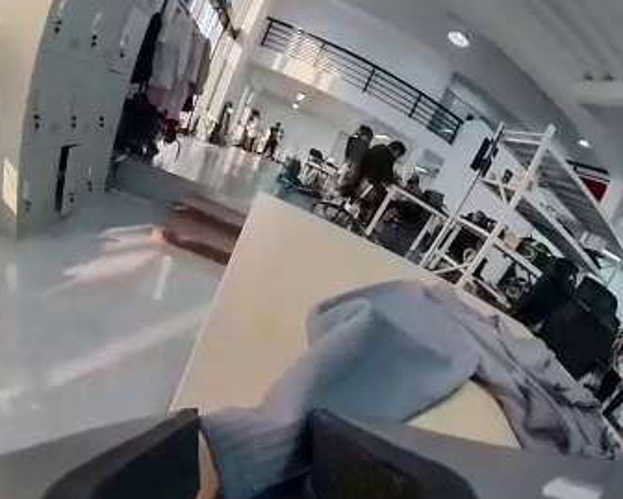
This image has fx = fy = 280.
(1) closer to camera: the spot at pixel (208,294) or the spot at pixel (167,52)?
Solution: the spot at pixel (208,294)
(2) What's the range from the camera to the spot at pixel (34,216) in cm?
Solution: 106.2 cm
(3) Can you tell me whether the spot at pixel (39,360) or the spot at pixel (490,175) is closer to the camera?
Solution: the spot at pixel (39,360)
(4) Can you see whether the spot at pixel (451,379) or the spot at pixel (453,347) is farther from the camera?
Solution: the spot at pixel (453,347)
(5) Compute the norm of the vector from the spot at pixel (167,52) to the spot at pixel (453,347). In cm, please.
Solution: 288.6 cm
